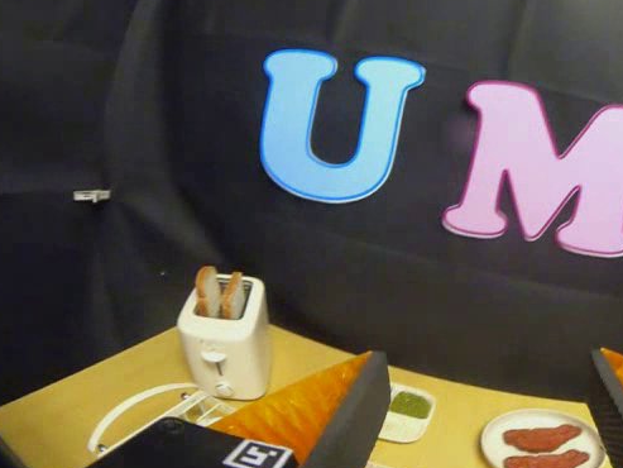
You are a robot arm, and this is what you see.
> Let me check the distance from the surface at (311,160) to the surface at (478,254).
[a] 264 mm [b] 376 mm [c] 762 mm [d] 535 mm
[b]
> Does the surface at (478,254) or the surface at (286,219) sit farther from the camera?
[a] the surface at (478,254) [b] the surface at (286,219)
[b]
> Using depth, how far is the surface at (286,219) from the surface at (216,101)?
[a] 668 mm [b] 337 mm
[b]
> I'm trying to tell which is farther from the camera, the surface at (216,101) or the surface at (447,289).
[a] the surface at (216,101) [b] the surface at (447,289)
[a]
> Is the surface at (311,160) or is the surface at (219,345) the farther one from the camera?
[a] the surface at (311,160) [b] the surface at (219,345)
[a]
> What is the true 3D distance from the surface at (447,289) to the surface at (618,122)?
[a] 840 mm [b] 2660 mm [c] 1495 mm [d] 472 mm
[d]
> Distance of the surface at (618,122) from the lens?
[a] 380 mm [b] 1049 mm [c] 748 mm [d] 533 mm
[d]
